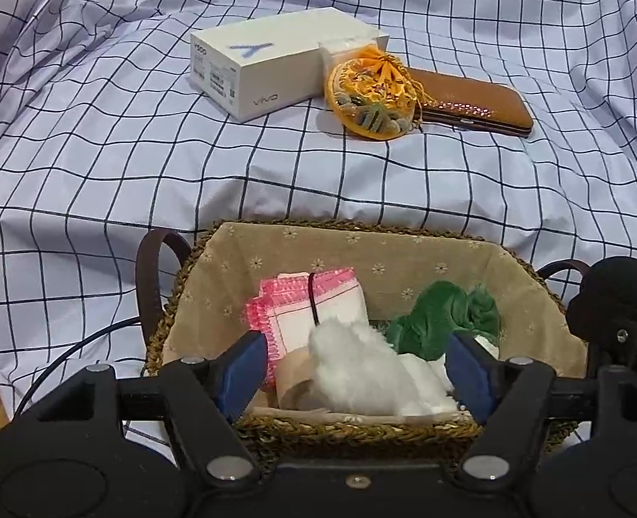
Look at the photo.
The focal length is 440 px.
the spot at pixel (132,104) distance from viewpoint:
36.9 centimetres
Euclidean distance the spot at pixel (485,55) to the spot at pixel (518,260):
35.7 centimetres
depth at the spot at pixel (539,385):
8.5 centimetres
excess range of the spot at pixel (485,55) relative to the spot at pixel (149,192):
21.3 centimetres
depth to the spot at pixel (518,260):
30.6 centimetres
depth to the spot at pixel (253,16):
51.0 centimetres
